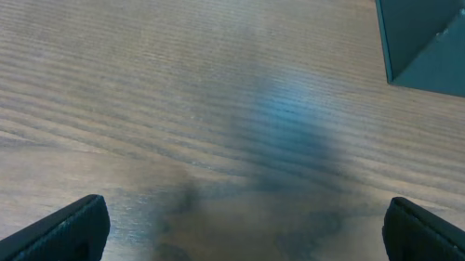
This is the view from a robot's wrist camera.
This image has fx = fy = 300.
Query: In the end effector's frame, where vertically is the box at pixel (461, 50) compared with the gripper's line of pointing? (Unit: cm)
Result: Up: 1.9 centimeters.
Query: How far should the hand move laterally to line up with the box? (Unit: cm)
Result: Right: 14.3 centimeters.
Query: Please estimate how far the box lies ahead of the gripper tips along its pointing axis. (Unit: cm)
Result: About 12.1 centimeters.
